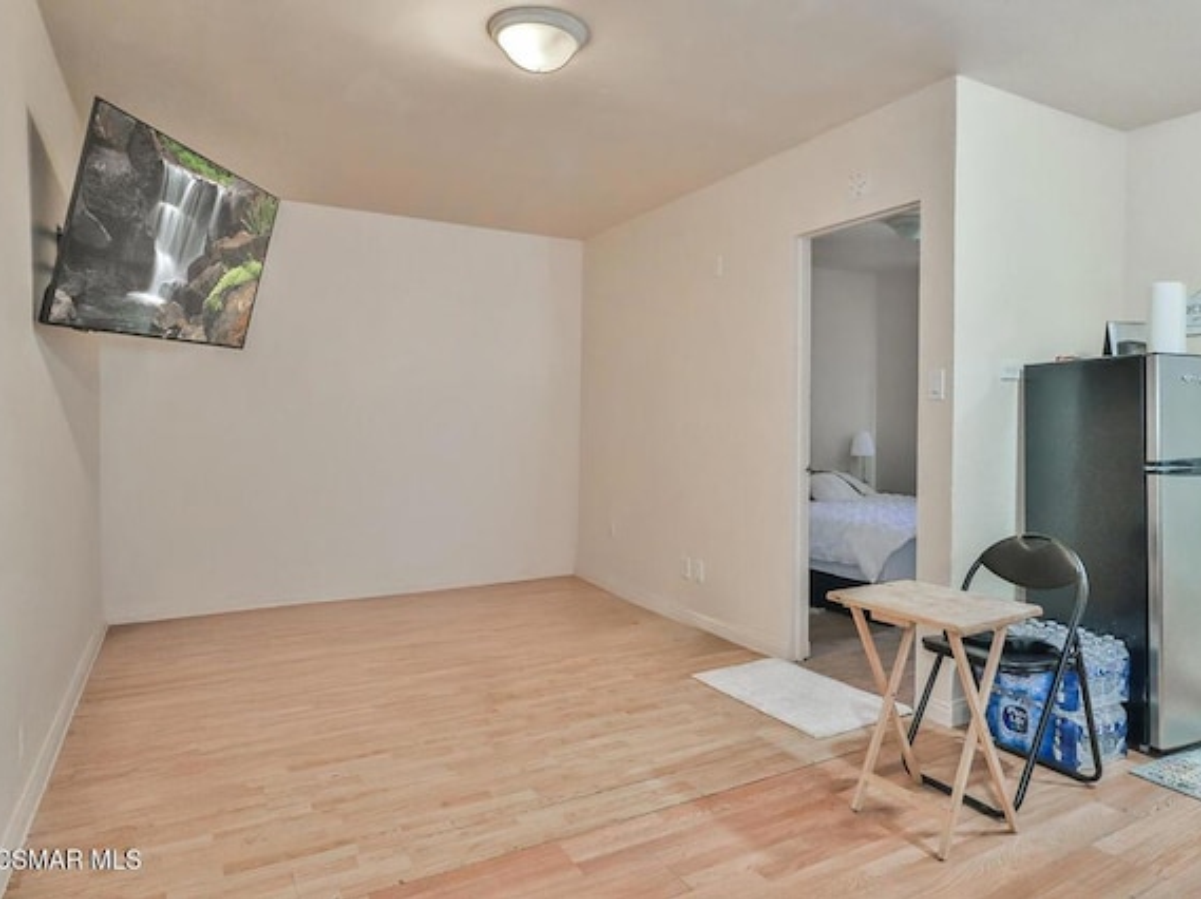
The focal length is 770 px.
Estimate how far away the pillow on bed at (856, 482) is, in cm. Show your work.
Edge pixels: (835, 473), (876, 494)
Actual span ≈ 35.8 cm
Span in pixels = sqrt((876 - 835)^2 + (494 - 473)^2) = 46 px
Distance = focal length * actual span / span in pixels = 770 * 35.8 / 46 = 599.3 cm
